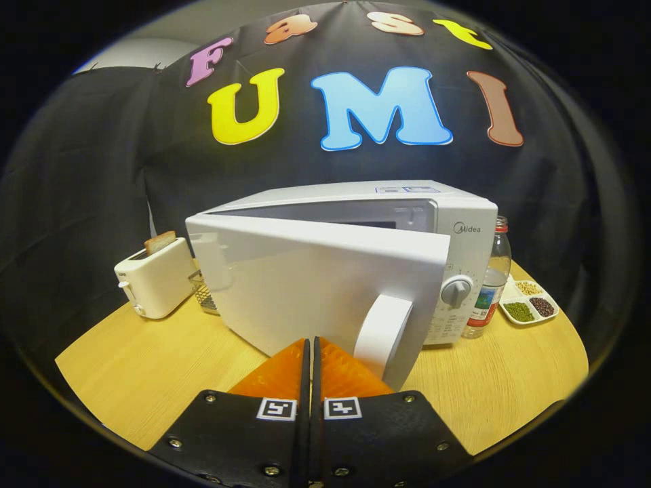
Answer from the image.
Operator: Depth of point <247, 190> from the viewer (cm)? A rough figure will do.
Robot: 66
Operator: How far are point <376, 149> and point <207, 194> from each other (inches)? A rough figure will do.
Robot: 23
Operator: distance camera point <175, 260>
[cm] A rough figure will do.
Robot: 47
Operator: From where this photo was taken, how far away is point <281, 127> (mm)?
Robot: 558
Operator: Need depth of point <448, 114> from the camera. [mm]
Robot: 398
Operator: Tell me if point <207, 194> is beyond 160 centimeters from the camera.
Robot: no
